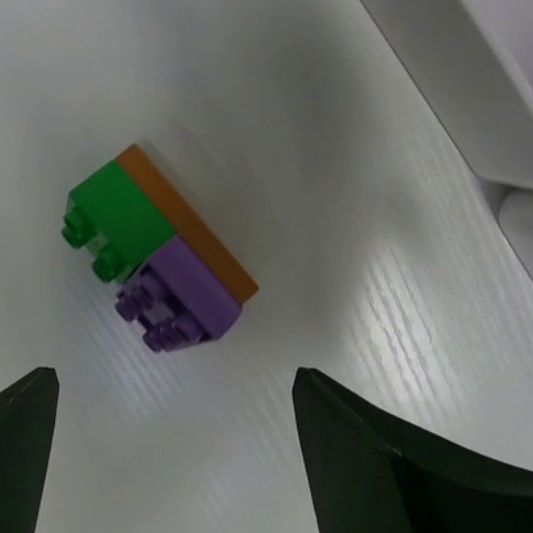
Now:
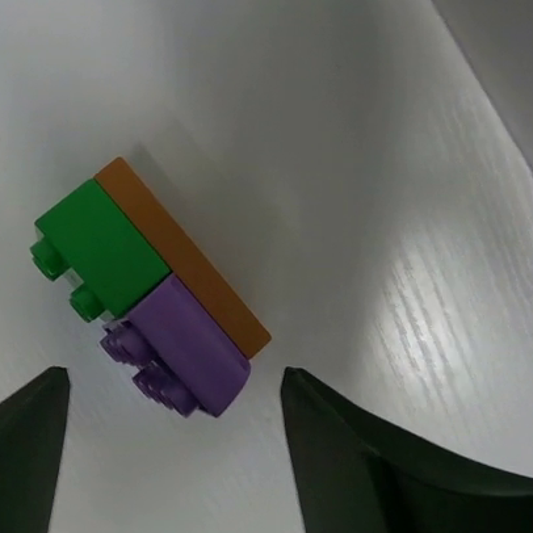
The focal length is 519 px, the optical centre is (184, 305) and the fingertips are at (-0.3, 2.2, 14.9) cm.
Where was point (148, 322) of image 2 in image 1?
[162, 265]
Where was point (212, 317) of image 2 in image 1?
[211, 269]
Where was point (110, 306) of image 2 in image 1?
[131, 259]
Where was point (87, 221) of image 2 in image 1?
[110, 192]
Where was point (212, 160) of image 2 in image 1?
[210, 157]
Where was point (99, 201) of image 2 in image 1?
[119, 177]
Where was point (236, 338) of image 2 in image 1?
[230, 287]
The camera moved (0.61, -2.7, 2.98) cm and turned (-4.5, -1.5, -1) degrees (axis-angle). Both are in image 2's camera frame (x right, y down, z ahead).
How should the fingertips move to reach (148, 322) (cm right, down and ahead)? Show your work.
In image 1: (162, 265)
Lens distortion: small
With the camera's turn undone = (162, 265) rotated by (4.5, 1.5, 1) degrees = (177, 223)
Parallax in y = 223 - 322 = -99 px
Pixels from centre = 223 - 305 = -82 px
Depth = (focal length * move down - pixels from centre * move ahead) / parallax = (519 * (-2.7) - (-82) * 2.98) / (-99) = (-1401.3 - (-244.36)) / (-99) = -1156.94 / (-99) = 11.7 cm
Right of the camera = (x - centre x) * depth / focal length = (148 - 184) * 11.7 / 519 = -0.8 cm
Down from the camera = (y - centre y) * depth / focal length = (322 - 305) * 11.7 / 519 = 0.4 cm
From the fingertips = (right, down, depth) - fingertips = (-0.8, 0.4, 11.7) - (-0.3, 2.2, 14.9) = (-0.5, -1.8, -3.2) cm
Would closing now pinch that exact spot? no
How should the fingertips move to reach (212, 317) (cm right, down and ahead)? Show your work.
In image 1: (211, 269)
Lens distortion: small
With the camera's turn undone = (211, 269) rotated by (4.5, 1.5, 1) degrees = (226, 228)
Parallax in y = 228 - 317 = -89 px
Pixels from centre = 228 - 305 = -77 px
Depth = (focal length * move down - pixels from centre * move ahead) / parallax = (519 * (-2.7) - (-77) * 2.98) / (-89) = (-1401.3 - (-229.46)) / (-89) = -1171.84 / (-89) = 13.2 cm
Right of the camera = (x - centre x) * depth / focal length = (212 - 184) * 13.2 / 519 = 0.7 cm
Down from the camera = (y - centre y) * depth / focal length = (317 - 305) * 13.2 / 519 = 0.3 cm
From the fingertips = (right, down, depth) - fingertips = (0.7, 0.3, 13.2) - (-0.3, 2.2, 14.9) = (1.0, -1.9, -1.7) cm
Would closing now pinch that exact spot? no
